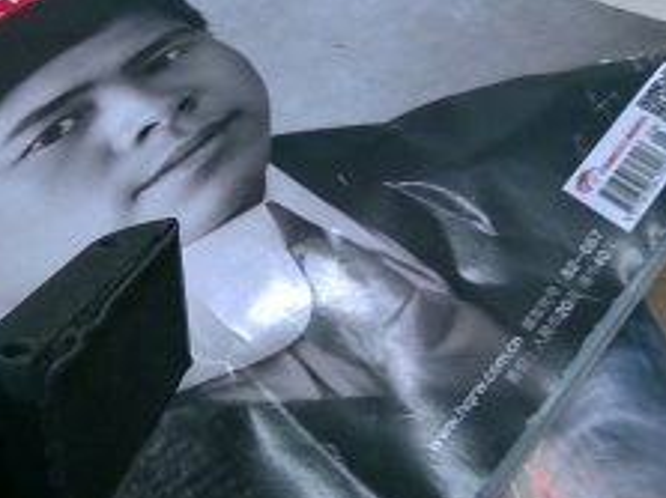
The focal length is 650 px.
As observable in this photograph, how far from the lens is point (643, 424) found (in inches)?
3.97

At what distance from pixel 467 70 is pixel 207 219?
0.066 m

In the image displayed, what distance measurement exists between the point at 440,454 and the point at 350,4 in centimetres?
11.7

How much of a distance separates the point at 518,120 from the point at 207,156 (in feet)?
0.232

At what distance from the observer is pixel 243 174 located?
0.146 m

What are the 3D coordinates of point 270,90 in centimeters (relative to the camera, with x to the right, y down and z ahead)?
(-1.5, -3.9, 15.8)

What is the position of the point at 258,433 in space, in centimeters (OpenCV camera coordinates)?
(-1.1, 2.9, 10.4)

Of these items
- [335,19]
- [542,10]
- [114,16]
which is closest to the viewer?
[542,10]

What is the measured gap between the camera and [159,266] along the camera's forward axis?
8.9cm

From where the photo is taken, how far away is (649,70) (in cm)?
12.7

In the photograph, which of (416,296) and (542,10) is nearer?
(416,296)

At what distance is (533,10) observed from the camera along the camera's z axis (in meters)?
0.146

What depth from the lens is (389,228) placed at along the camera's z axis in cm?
12.8

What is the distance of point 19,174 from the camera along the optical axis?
0.555ft

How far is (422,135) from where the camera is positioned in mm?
137

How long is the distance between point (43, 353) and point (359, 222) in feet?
0.242

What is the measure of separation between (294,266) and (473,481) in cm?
5.3

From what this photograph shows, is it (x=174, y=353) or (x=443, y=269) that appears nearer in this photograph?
(x=174, y=353)

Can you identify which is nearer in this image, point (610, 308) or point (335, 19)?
point (610, 308)

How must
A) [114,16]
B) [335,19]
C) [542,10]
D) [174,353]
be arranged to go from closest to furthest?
[174,353], [542,10], [335,19], [114,16]

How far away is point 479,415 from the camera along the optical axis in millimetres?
104

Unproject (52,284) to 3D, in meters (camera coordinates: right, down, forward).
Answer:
(-0.033, 0.004, 0.080)

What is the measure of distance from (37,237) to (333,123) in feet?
0.235
